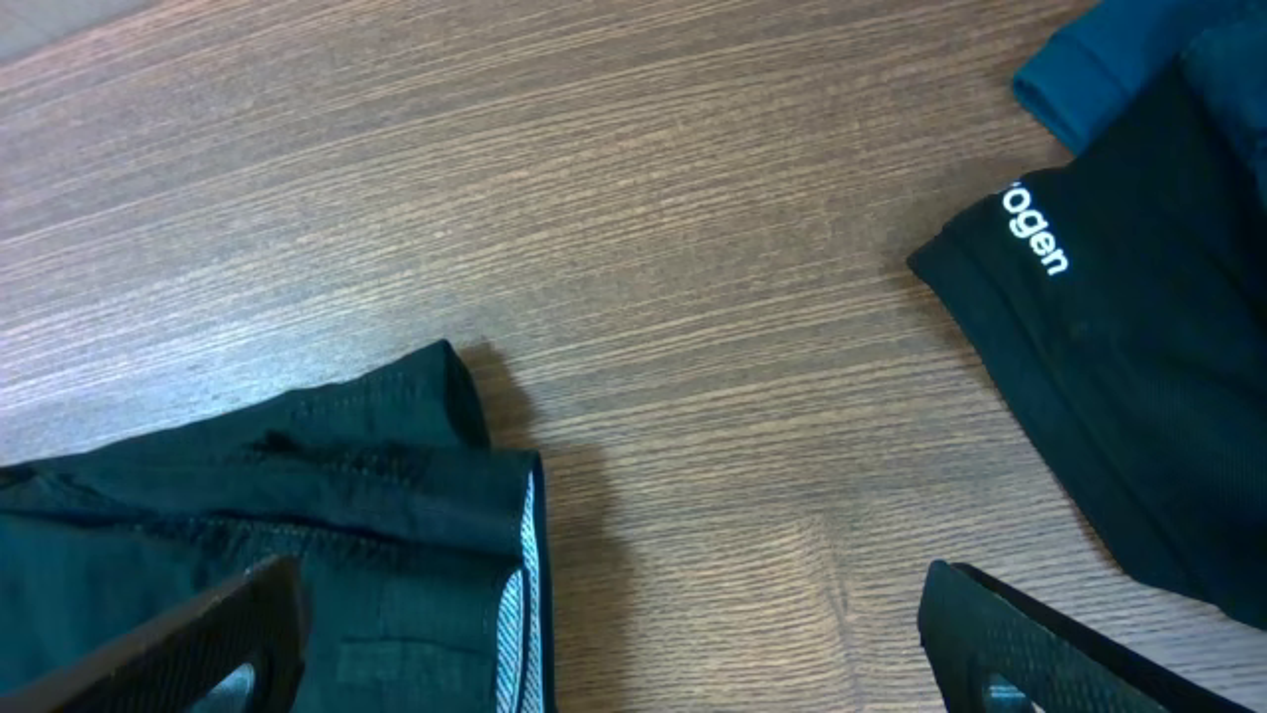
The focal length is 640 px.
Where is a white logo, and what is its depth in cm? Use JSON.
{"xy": [1026, 226], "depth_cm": 18.5}
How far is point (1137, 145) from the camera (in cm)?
19.0
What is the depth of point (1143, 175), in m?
0.186
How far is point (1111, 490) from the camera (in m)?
0.180
